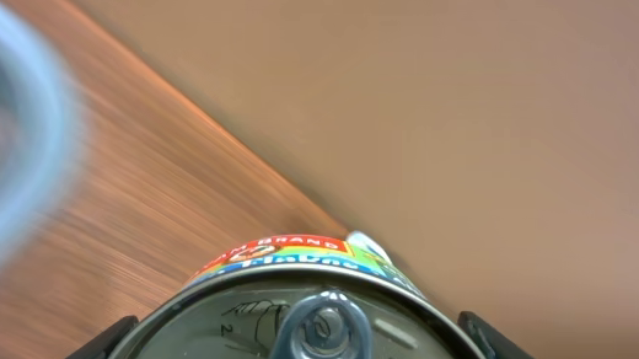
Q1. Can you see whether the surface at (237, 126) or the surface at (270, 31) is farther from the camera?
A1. The surface at (237, 126).

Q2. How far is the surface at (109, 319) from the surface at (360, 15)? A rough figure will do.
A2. ~43 cm.

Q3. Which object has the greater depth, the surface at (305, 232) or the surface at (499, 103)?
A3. The surface at (305, 232).

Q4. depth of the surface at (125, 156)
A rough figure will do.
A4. ~49 cm.

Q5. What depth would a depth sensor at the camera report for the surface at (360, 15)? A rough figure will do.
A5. ~45 cm.

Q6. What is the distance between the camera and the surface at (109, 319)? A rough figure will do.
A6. ~41 cm.

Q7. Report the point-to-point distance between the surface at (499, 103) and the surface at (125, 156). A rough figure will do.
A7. ~46 cm.

